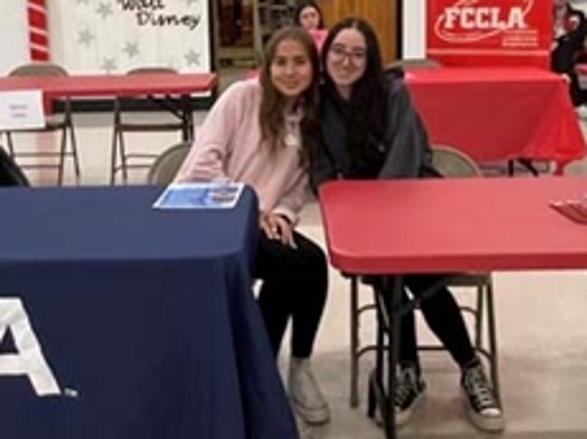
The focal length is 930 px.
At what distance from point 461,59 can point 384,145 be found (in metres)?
2.58

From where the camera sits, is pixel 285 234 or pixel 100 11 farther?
pixel 100 11

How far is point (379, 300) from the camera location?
2.46 metres

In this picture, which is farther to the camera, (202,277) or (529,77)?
(529,77)

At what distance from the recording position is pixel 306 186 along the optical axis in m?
2.78

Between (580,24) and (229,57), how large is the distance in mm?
3317

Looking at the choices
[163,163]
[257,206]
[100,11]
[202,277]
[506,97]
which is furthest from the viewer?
[100,11]

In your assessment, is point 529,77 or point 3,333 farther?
point 529,77

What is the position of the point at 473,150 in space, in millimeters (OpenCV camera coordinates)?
(920, -354, 4782)

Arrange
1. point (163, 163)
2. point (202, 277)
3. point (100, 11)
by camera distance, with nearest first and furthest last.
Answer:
point (202, 277)
point (163, 163)
point (100, 11)

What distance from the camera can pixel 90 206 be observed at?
7.68 feet

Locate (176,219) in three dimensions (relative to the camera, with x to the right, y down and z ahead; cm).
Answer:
(-27, 0, 219)

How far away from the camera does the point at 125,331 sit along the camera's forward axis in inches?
76.8

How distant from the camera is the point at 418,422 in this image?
106 inches

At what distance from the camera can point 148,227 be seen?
2.14 m

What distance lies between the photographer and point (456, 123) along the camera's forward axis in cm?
470

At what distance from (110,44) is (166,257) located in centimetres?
636

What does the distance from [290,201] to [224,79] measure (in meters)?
6.02

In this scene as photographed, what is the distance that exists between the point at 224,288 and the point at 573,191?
106 centimetres

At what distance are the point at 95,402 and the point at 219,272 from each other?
0.40m

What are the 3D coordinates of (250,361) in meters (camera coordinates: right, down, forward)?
(-0.09, 0.29, 1.96)

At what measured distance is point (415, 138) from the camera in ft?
8.90

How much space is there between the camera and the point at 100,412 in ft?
6.59
